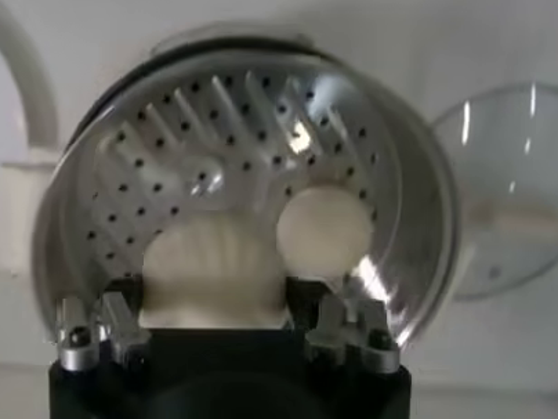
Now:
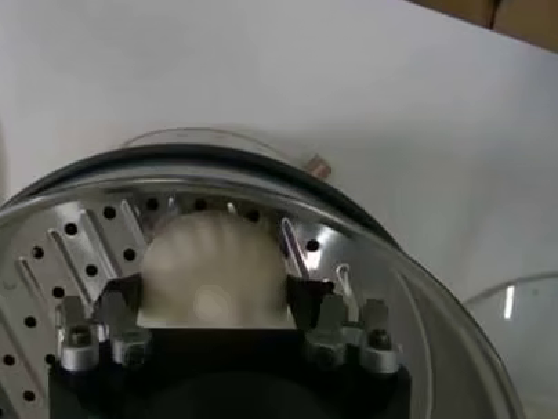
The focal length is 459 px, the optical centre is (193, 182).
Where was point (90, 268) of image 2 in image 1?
[158, 142]
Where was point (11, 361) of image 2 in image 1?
[114, 219]
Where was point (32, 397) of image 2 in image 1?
[131, 241]
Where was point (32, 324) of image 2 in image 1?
[124, 189]
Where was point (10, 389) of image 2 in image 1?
[116, 237]
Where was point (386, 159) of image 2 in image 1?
[357, 24]
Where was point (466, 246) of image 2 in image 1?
[427, 83]
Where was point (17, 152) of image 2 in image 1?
[59, 75]
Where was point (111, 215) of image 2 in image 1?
[167, 100]
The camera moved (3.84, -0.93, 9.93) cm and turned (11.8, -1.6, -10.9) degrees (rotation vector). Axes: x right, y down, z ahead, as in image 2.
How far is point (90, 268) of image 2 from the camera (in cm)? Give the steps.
Match in image 1: (158, 142)
Lens distortion: small
With the camera's turn undone = (158, 142) rotated by (-11.8, 1.6, 10.9) degrees = (170, 232)
Disparity in x = 170 - 90 = 80 px
Pixels from centre = 170 - 193 = -23 px
Depth = (focal length * move right - pixels from centre * move ahead) / disparity = (459 * 3.84 - (-23) * 9.93) / 80 = (1762.56 - (-228.39)) / 80 = 1990.95 / 80 = 24.9 cm
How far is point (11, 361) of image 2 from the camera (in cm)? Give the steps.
Match in image 1: (114, 219)
Lens distortion: small
With the camera's turn undone = (114, 219) rotated by (-11.8, 1.6, 10.9) degrees = (110, 301)
Disparity in x = 110 - 11 = 99 px
Pixels from centre = 110 - 193 = -83 px
Depth = (focal length * move right - pixels from centre * move ahead) / disparity = (459 * 3.84 - (-83) * 9.93) / 99 = (1762.56 - (-824.19)) / 99 = 2586.75 / 99 = 26.1 cm
